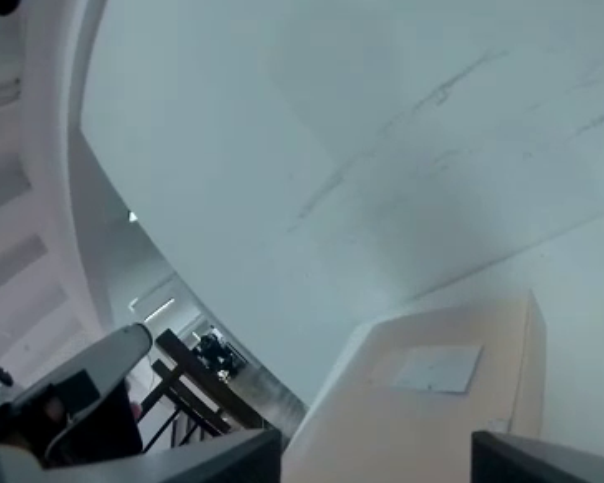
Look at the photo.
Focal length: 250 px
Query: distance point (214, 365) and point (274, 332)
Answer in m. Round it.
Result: ~5.00 metres
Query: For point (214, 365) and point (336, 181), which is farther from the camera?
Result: Point (214, 365)
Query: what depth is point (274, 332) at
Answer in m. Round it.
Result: ~0.80 metres
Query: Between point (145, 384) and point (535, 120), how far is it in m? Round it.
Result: ~4.35 metres
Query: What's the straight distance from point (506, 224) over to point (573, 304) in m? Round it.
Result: ~0.18 metres
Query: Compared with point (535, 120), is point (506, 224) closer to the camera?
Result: Nope
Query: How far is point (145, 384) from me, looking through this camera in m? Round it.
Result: ~3.06 metres
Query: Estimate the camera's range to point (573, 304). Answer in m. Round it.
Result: ~0.18 metres
